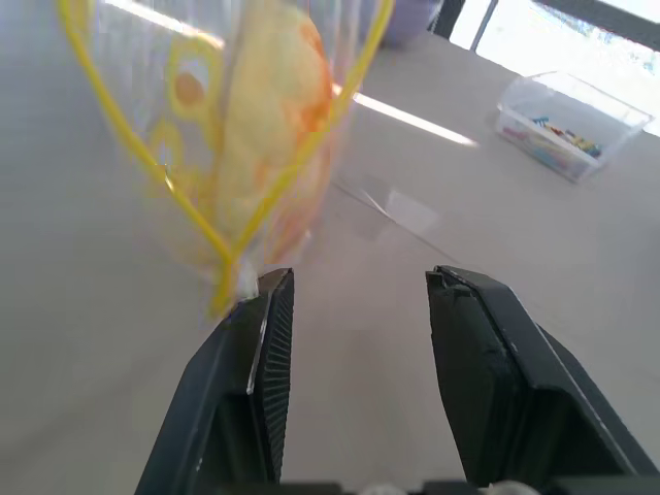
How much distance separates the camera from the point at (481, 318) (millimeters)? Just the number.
70
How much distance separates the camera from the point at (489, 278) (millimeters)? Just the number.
81
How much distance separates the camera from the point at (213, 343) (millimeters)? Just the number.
69
